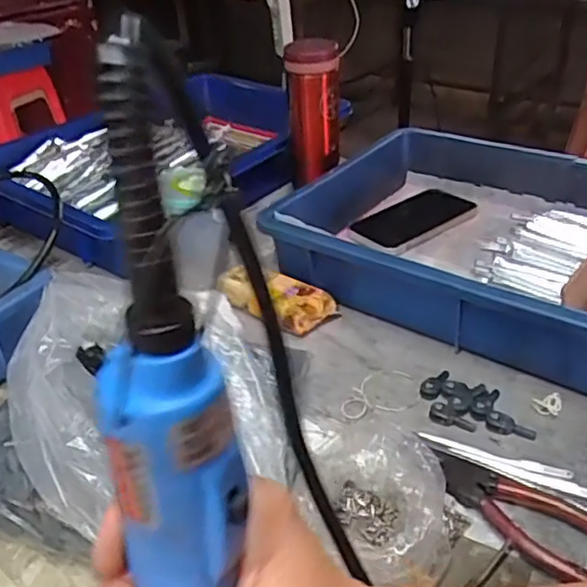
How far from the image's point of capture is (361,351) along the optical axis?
1.764ft

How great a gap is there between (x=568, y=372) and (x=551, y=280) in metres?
0.12

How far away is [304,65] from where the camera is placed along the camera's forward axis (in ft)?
2.18

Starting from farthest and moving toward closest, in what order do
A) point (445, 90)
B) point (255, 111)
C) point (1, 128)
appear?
point (445, 90)
point (1, 128)
point (255, 111)

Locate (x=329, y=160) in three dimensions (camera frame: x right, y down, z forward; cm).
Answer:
(4.3, -15.7, 73.8)

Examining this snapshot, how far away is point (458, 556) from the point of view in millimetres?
375

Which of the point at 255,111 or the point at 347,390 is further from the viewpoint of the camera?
the point at 255,111

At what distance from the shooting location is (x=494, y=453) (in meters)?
0.43

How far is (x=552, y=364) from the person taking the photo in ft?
1.55

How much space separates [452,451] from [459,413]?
37 mm

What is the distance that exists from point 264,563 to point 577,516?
25.9 cm

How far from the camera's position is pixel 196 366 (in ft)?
0.52

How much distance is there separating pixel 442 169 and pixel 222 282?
315 mm

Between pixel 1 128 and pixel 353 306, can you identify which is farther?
pixel 1 128

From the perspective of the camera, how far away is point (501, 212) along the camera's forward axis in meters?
0.70

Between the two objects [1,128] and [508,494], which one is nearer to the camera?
[508,494]

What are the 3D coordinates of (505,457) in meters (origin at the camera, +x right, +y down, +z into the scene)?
(0.145, 0.113, 0.432)

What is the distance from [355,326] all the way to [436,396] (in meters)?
0.11

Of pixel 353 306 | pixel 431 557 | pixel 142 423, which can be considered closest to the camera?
pixel 142 423

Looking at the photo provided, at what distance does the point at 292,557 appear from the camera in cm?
20.8

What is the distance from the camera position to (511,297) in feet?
1.50

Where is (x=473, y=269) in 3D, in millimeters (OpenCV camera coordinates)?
(171, -23, 598)

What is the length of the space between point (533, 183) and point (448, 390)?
302mm
